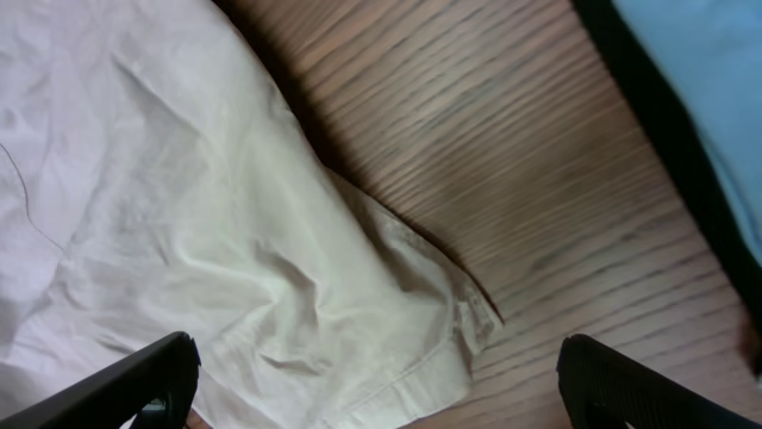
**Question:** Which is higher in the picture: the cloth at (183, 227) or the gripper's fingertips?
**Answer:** the cloth at (183, 227)

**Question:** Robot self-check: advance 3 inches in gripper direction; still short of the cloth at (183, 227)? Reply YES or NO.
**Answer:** YES

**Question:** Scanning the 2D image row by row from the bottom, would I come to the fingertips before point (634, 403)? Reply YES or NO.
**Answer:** NO

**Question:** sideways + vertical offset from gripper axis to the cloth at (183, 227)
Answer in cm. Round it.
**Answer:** left 14 centimetres, down 5 centimetres

